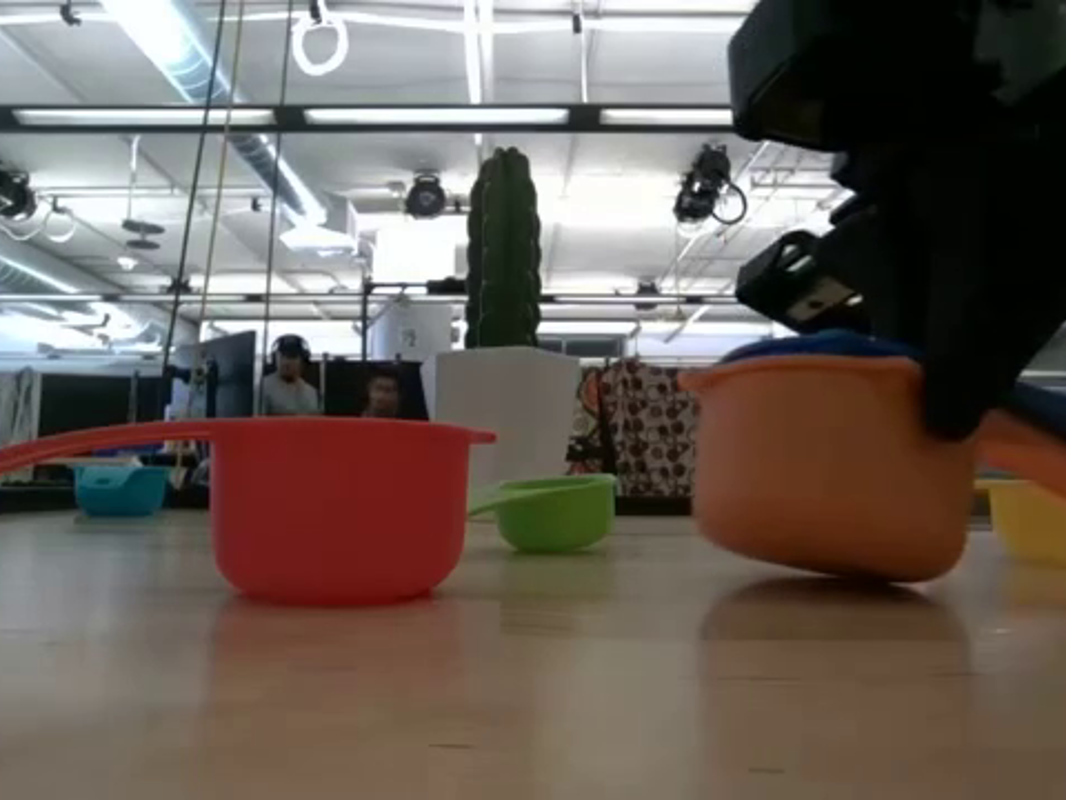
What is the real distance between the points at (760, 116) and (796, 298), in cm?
9.5
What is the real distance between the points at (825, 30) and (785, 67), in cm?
1.3
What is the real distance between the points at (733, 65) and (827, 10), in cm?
3.9
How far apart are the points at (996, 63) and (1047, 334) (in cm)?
7.7
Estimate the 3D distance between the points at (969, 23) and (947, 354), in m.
0.100
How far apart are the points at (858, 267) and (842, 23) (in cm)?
7.2
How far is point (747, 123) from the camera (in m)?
0.234
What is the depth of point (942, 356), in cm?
19.3
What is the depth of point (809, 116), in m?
0.230
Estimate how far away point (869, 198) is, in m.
0.240
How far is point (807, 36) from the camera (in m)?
0.201
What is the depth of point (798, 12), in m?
0.205
